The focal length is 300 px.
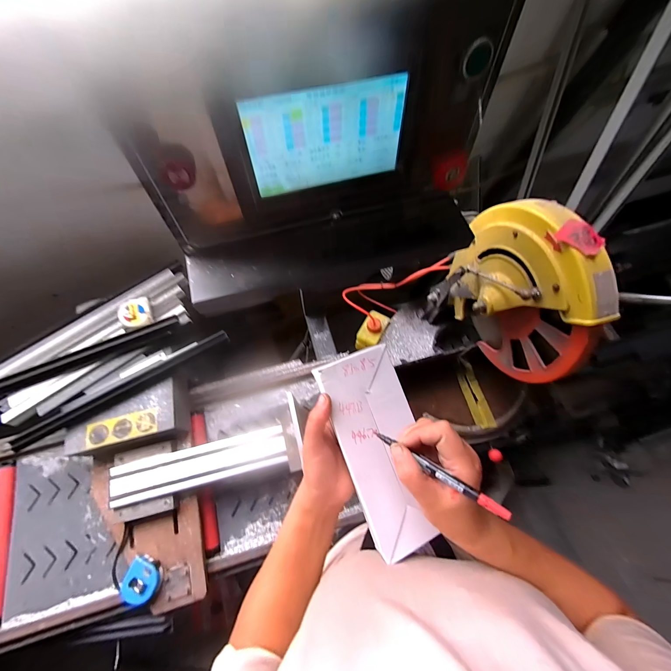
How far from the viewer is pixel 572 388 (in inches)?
51.14

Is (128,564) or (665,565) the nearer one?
(128,564)

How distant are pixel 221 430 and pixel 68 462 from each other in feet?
1.180

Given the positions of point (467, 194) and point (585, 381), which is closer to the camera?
point (467, 194)

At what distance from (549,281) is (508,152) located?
67.1cm

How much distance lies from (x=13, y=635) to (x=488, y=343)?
1.150m

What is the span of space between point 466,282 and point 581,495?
4.413 feet

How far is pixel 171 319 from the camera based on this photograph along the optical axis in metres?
0.681

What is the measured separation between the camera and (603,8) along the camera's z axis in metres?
0.651

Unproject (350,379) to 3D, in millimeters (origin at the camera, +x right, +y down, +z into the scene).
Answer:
(17, 50, 341)

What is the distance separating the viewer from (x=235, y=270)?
353mm

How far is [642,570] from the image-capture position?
116.5cm

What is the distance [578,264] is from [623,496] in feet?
4.958

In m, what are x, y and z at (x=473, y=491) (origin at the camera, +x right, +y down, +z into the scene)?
(0.119, 0.134, 0.257)

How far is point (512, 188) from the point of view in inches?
35.37

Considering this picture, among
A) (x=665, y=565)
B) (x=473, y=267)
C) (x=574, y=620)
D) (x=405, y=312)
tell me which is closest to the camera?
(x=574, y=620)

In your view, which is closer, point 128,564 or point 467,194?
point 128,564

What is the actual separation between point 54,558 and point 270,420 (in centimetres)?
52.6

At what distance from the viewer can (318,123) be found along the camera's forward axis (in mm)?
278

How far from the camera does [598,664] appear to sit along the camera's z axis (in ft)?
0.691

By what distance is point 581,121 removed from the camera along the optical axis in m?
0.753

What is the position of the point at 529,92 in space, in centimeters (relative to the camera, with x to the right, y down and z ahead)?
(50.9, -63.8, 78.5)

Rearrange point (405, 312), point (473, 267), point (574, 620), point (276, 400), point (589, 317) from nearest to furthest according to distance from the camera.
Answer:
point (574, 620) → point (589, 317) → point (473, 267) → point (276, 400) → point (405, 312)
